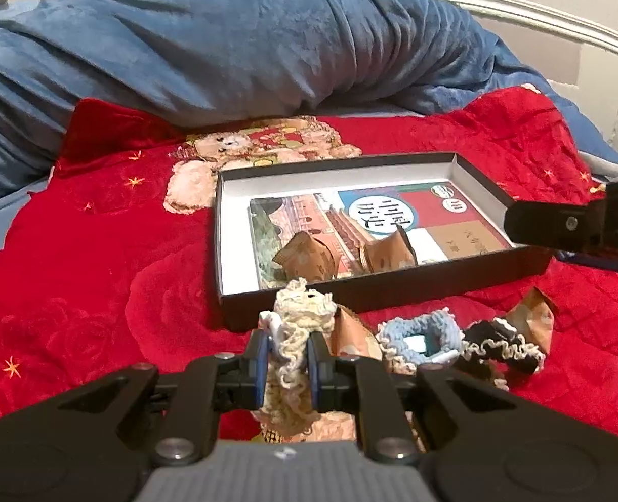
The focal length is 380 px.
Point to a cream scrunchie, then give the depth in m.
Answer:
(303, 311), 0.155 m

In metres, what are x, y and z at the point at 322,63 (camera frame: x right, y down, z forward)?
(0.027, -0.340, 0.626)

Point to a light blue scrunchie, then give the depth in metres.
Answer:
[422,337], 0.272 metres

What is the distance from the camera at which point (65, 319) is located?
27.2 cm

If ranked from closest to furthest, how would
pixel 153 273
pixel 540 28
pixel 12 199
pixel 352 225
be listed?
pixel 153 273 < pixel 352 225 < pixel 12 199 < pixel 540 28

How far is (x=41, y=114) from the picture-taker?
0.463m

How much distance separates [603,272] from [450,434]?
0.402 m

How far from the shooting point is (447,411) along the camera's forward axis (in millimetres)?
72

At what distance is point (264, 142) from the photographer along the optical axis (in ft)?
1.989

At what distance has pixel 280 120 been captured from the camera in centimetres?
67.9

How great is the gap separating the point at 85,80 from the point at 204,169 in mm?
257

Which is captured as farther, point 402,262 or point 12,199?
point 12,199

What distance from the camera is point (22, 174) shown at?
1.690 feet

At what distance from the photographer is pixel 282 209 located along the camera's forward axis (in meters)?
0.426

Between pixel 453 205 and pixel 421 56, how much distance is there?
448 millimetres

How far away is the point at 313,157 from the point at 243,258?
0.253 metres

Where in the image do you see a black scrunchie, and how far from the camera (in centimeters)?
(505, 349), 22.0 centimeters

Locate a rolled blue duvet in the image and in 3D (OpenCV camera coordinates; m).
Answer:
[199, 48], at (-0.175, -0.332, 0.536)

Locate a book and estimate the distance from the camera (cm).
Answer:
(392, 215), 41.8 cm

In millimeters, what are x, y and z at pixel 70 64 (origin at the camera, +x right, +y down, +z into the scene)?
(-374, -298, 456)

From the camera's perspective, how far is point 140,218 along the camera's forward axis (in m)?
0.421

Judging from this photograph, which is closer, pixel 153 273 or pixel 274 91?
pixel 153 273
